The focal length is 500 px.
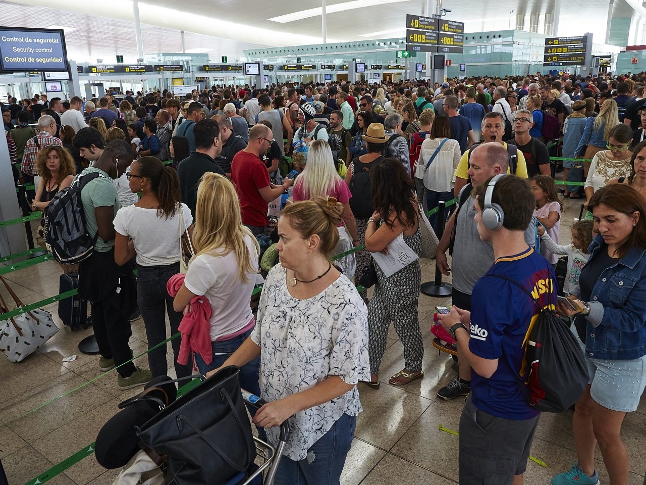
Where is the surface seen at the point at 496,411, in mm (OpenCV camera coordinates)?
(720, 703, 2064)

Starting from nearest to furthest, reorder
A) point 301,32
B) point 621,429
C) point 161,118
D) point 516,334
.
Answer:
point 516,334, point 621,429, point 161,118, point 301,32

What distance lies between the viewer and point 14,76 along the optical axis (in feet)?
64.9

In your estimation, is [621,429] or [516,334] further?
[621,429]

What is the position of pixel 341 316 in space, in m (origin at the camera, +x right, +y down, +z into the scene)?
(0.07, 0.27, 1.85)

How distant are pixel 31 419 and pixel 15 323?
1079 mm

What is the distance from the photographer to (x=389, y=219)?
11.4 ft

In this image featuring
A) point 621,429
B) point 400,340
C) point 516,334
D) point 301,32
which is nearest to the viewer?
point 516,334

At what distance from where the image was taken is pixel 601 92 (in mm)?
14619

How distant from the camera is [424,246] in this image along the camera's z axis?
3.86 meters

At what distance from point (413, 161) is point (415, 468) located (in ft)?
16.9

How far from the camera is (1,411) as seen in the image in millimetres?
3892

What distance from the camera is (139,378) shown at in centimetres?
412

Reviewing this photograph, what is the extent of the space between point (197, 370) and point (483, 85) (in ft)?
46.1

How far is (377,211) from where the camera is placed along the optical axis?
3527mm

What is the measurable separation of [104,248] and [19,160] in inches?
263

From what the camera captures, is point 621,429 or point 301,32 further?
point 301,32

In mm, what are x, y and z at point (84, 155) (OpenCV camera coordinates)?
(-2040, -741, 4293)

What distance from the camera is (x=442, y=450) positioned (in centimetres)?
318

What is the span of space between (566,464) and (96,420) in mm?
3199

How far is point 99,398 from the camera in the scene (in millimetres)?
3934

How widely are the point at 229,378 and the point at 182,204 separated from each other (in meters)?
2.08
